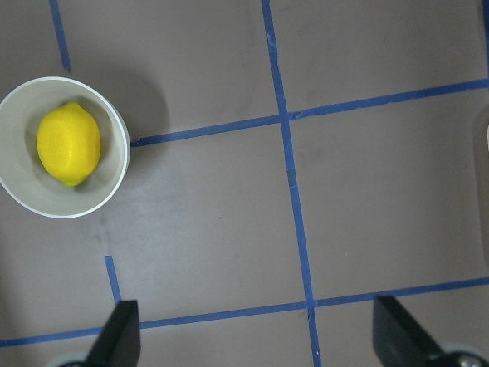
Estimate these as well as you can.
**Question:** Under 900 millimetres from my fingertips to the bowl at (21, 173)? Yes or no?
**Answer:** Yes

